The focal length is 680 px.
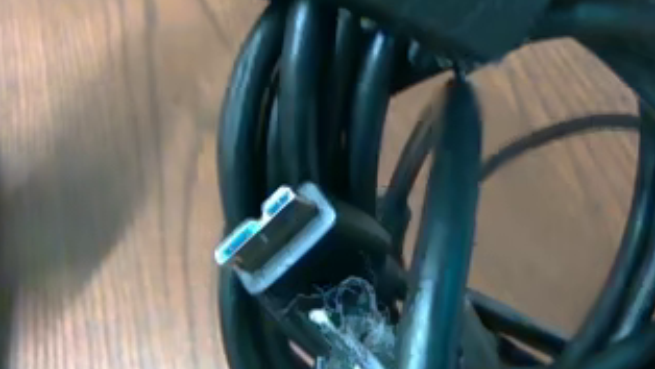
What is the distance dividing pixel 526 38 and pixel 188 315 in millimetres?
381

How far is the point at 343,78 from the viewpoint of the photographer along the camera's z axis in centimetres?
9.5

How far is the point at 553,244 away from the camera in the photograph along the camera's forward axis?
0.437m

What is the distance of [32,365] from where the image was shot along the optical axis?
1.425 feet

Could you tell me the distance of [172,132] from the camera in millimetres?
526

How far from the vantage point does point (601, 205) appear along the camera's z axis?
45.1 cm

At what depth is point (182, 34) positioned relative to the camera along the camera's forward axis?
586 millimetres

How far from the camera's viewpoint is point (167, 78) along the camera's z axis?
0.559 meters

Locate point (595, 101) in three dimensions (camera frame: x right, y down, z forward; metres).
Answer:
(0.207, -0.064, 0.501)

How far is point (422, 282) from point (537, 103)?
1.491 ft

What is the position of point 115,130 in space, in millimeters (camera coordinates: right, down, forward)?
(-161, -43, 534)

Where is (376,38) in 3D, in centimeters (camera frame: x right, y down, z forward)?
(0.7, -2.0, 9.1)

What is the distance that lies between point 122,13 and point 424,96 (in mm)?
287

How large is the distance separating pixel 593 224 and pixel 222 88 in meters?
0.300

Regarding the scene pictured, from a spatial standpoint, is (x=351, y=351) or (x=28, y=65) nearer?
(x=351, y=351)

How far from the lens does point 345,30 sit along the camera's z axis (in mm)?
91

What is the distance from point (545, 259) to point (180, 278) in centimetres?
23.6

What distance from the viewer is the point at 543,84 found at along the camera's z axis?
51.6cm

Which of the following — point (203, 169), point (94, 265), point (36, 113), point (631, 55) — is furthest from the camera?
point (36, 113)

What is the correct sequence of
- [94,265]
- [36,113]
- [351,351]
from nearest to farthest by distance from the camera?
1. [351,351]
2. [94,265]
3. [36,113]

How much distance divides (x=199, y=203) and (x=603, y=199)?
0.281m

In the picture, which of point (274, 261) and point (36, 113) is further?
point (36, 113)
